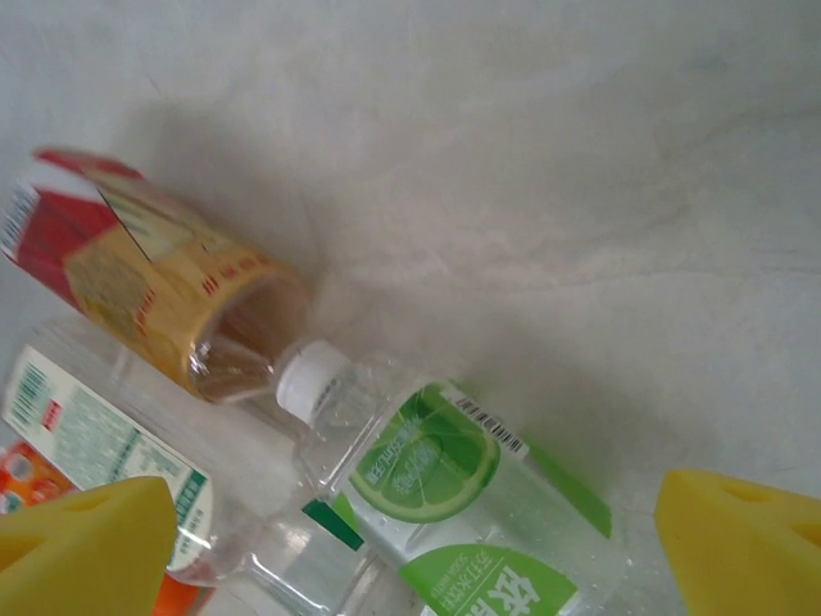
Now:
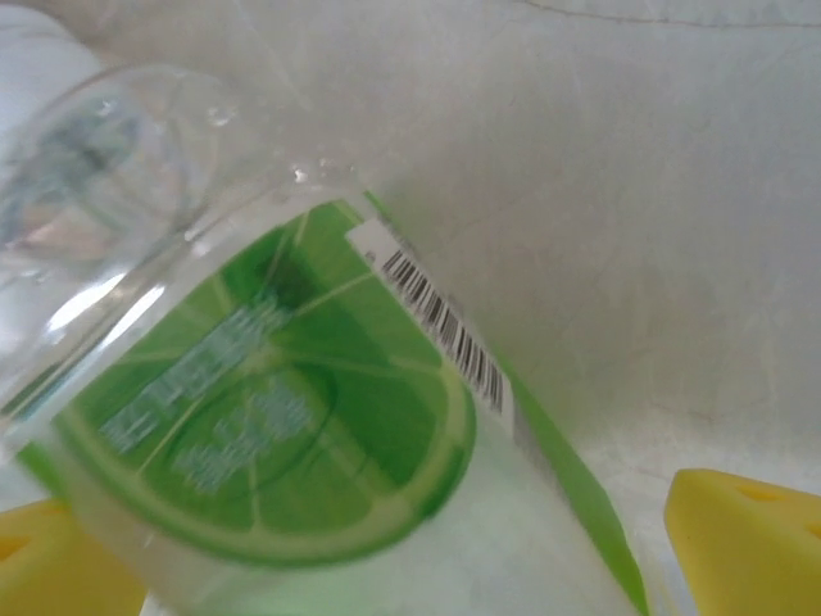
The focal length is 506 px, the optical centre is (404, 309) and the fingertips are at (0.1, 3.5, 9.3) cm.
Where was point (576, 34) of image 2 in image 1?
[527, 296]
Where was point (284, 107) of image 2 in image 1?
[409, 352]
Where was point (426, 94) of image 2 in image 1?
[468, 335]
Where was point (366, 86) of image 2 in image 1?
[442, 336]
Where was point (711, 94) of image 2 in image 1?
[593, 308]
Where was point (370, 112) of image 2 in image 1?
[445, 346]
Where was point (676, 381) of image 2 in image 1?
[635, 451]
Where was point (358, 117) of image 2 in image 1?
[441, 348]
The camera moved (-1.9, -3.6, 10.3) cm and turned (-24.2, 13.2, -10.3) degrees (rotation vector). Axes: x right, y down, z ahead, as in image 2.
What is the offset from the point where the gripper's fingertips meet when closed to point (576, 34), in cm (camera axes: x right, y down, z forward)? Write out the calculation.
Match in image 1: (527, 296)
Lens distortion: small
Corrected for the turn = (527, 296) rotated by (24.2, -13.2, 10.3) degrees = (434, 84)
Disparity in x = 434 - 576 = -142 px
Pixels from centre = 434 - 404 = 30 px
Depth = (focal length * move right - pixels from centre * move ahead) / disparity = (506 * (-1.9) - 30 * 10.3) / (-142) = (-961.4 - 309) / (-142) = -1270.4 / (-142) = 8.9 cm
Right of the camera = (x - centre x) * depth / focal length = (576 - 404) * 8.9 / 506 = 3.0 cm
Down from the camera = (y - centre y) * depth / focal length = (34 - 309) * 8.9 / 506 = -4.8 cm
Offset = (right, down, depth) - fingertips = (3.0, -4.8, 8.9) - (0.1, 3.5, 9.3) = (2.9, -8.3, -0.4) cm
Would the fingertips close on that exact spot? no
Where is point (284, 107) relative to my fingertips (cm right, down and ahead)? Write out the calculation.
Match in image 1: (409, 352)
Lens distortion: small
Corrected for the turn = (409, 352) rotated by (24.2, -13.2, 10.3) degrees = (298, 119)
Disparity in x = 298 - 284 = 14 px
Pixels from centre = 298 - 404 = -106 px
Depth = (focal length * move right - pixels from centre * move ahead) / disparity = (506 * (-1.9) - (-106) * 10.3) / 14 = (-961.4 - (-1091.8)) / 14 = 130.4 / 14 = 9.3 cm
Right of the camera = (x - centre x) * depth / focal length = (284 - 404) * 9.3 / 506 = -2.2 cm
Down from the camera = (y - centre y) * depth / focal length = (107 - 309) * 9.3 / 506 = -3.7 cm
Offset = (right, down, depth) - fingertips = (-2.2, -3.7, 9.3) - (0.1, 3.5, 9.3) = (-2.3, -7.2, 0.0) cm
Would the fingertips close on that exact spot? no
